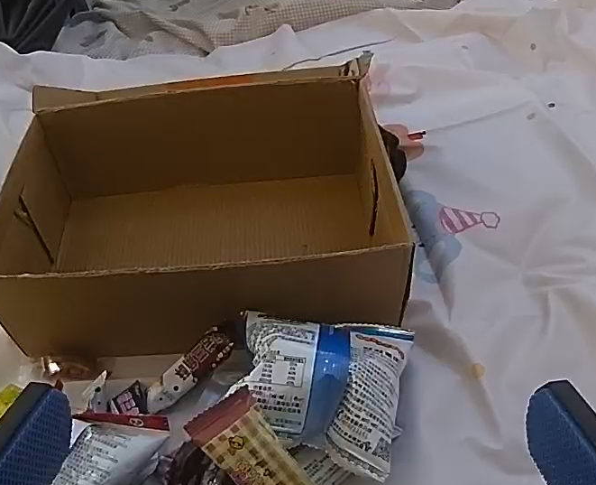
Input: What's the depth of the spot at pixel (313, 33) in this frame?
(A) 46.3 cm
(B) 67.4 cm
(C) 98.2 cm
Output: C
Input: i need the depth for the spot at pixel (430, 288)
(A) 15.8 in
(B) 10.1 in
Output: A
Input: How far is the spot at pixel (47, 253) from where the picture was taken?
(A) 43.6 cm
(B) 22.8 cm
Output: A
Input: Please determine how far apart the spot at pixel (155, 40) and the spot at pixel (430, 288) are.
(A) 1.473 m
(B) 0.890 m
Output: B
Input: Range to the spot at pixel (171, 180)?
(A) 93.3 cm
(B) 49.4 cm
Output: B
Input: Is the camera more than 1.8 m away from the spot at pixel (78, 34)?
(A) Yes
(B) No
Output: B
